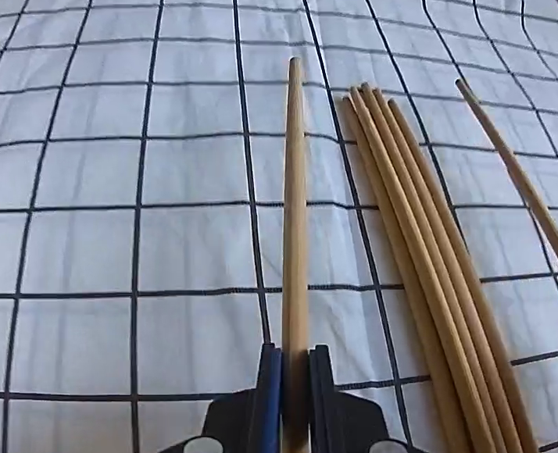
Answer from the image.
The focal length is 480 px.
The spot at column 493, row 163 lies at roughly 238 millimeters from the camera.
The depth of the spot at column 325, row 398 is 94 millimeters.
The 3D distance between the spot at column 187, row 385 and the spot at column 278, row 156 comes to 109 millimeters.
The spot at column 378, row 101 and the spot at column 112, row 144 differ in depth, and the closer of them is the spot at column 112, row 144.
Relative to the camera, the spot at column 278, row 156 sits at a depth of 214 millimeters.
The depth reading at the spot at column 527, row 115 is 270 millimeters.
